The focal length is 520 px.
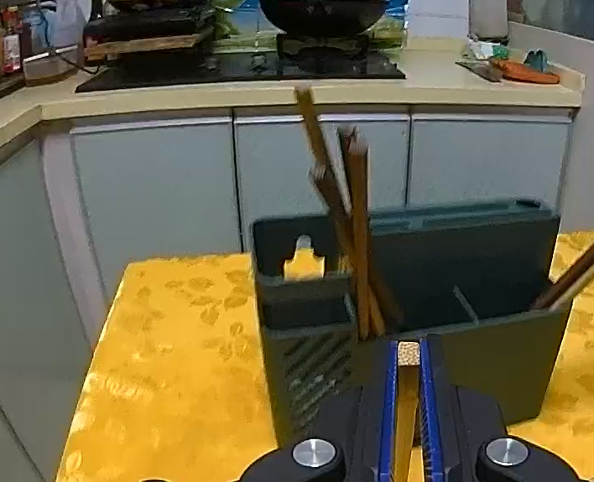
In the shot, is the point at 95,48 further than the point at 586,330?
Yes

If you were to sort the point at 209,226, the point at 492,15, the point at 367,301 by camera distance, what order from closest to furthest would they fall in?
1. the point at 367,301
2. the point at 209,226
3. the point at 492,15

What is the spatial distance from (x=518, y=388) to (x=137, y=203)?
0.94 m

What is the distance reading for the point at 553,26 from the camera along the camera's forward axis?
3.677ft

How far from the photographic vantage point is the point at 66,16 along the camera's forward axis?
1.33m

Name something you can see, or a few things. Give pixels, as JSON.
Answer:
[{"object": "dark green holder", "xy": [410, 317]}]

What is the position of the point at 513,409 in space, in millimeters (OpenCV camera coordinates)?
(161, 131, 356)

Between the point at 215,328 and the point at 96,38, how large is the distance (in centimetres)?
88.0

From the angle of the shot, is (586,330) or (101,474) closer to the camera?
(101,474)

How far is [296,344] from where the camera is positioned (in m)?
0.29

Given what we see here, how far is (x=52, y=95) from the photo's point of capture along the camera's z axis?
105.5 cm

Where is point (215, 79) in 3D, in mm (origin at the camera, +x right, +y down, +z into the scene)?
(-182, -337, 1053)

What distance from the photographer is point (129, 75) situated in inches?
45.47

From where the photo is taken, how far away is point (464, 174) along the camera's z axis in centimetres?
108.8

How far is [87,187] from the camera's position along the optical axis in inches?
42.84

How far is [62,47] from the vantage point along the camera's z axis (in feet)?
4.26

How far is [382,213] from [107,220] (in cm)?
93.4

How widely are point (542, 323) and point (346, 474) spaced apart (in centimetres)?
28.1
